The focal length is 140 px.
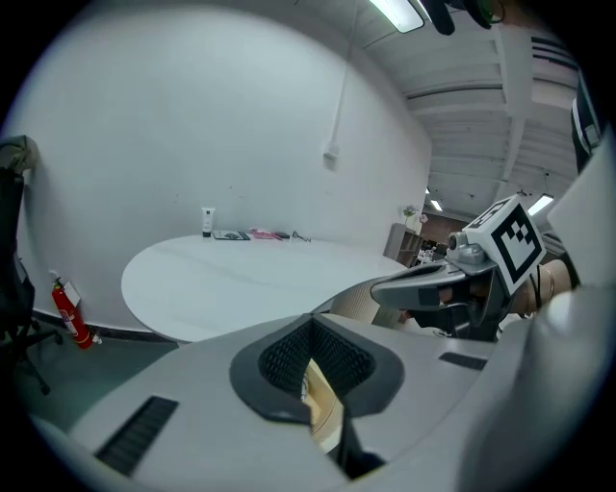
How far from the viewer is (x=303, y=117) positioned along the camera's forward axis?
657 mm

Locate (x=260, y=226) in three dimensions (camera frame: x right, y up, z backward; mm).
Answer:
(-249, 96, -736)

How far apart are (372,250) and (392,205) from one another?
511 millimetres

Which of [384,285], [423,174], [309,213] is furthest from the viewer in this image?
[423,174]

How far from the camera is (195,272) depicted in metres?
0.28

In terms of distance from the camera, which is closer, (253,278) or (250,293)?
(250,293)

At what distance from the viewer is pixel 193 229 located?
0.57 m

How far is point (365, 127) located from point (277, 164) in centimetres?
78.6

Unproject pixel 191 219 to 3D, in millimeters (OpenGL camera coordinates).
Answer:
(-534, 114, -554)

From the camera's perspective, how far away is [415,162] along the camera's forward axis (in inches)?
54.70

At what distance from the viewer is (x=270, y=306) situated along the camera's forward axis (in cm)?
24.8

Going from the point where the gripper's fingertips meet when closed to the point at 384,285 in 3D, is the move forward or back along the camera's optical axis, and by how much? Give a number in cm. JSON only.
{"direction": "forward", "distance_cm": 3.1}

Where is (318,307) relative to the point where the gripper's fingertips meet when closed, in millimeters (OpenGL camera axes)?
(12, -74, -166)

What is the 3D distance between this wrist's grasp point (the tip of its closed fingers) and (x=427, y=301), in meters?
0.10

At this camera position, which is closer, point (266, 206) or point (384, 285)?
point (384, 285)

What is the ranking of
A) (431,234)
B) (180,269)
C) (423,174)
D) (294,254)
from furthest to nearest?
1. (431,234)
2. (423,174)
3. (294,254)
4. (180,269)

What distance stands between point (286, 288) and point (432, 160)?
339.9cm

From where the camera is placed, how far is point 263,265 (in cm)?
40.3

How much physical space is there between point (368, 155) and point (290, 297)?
1169 millimetres

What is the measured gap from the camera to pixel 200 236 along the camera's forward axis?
0.50 metres

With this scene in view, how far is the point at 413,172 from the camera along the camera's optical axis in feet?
4.63

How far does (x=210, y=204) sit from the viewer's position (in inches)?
22.88

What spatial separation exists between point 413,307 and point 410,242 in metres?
1.82

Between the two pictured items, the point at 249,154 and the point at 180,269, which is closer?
the point at 180,269

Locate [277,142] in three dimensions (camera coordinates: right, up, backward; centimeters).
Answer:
(-15.4, 52.1, -64.3)

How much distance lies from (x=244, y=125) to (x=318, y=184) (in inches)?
20.01

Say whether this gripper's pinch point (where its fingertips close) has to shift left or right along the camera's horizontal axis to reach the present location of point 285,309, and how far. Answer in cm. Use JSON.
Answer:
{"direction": "left", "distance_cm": 4.9}
